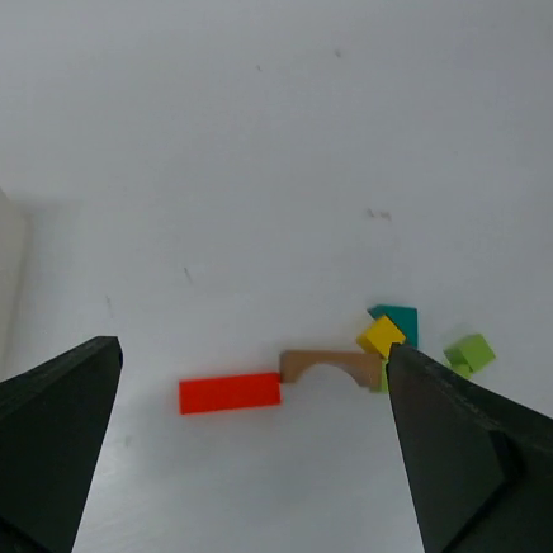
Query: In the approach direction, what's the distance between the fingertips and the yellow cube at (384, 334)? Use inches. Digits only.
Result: 5.6
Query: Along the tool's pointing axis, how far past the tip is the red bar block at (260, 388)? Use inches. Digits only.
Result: 4.0
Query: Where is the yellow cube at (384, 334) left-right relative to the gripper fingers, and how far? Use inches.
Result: 3.7 right
